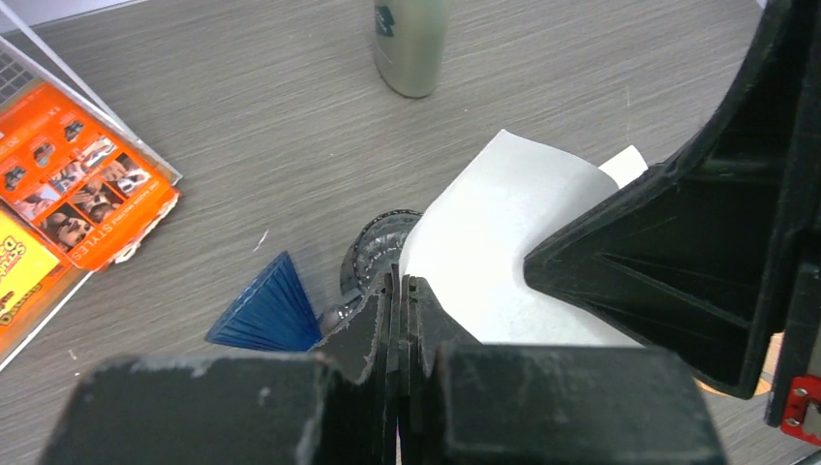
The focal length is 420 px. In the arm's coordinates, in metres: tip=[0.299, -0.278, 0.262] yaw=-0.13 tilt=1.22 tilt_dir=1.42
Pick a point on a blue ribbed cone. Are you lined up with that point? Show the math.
Blue ribbed cone: at (266, 322)
Where the gripper would land if lowered vertically: (390, 346)
Error right in the image ~ -0.099 m
Error up in the image ~ 0.013 m
Image right, in the arm's axes = (cos(yaw), sin(yaw)) = (cos(-0.13), sin(-0.13)) = (0.992, -0.130)
Image up, in the arm's axes = (-sin(yaw), cos(yaw)) = (0.130, 0.992)
Move = error right * image right + error up * image up = -0.099 * (0.992, -0.130) + 0.013 * (0.130, 0.992) = (-0.097, 0.026) m
Goal = tip + move = (0.299, -0.278) + (-0.097, 0.026) = (0.202, -0.252) m
Length of the move = sqrt((-0.097)**2 + 0.026**2) = 0.100 m
Lined up (within 0.02 m)? 0.100 >= 0.02, so no
